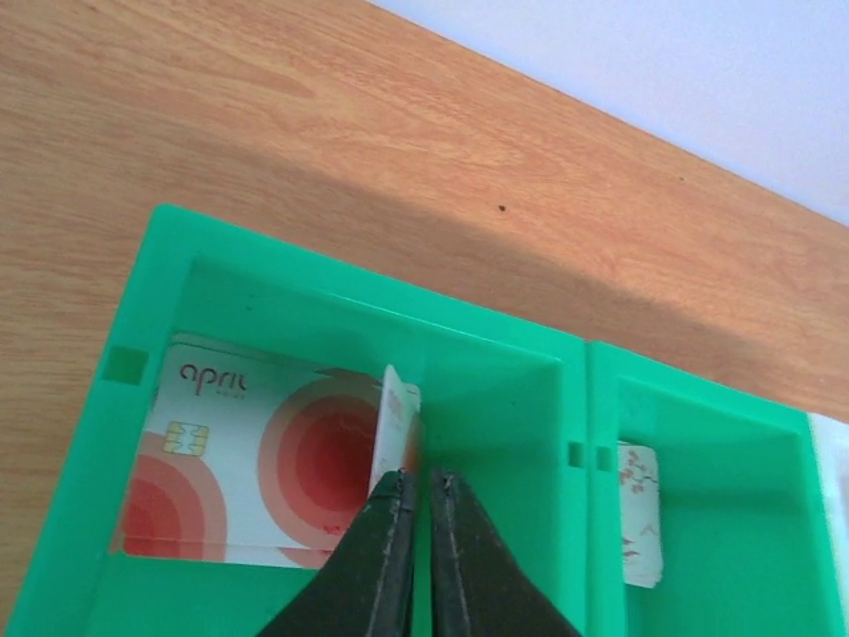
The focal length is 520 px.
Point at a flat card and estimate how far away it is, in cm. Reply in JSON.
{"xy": [239, 458], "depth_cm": 15.6}
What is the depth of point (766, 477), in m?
0.206
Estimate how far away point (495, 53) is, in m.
0.299
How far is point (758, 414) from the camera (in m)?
0.191
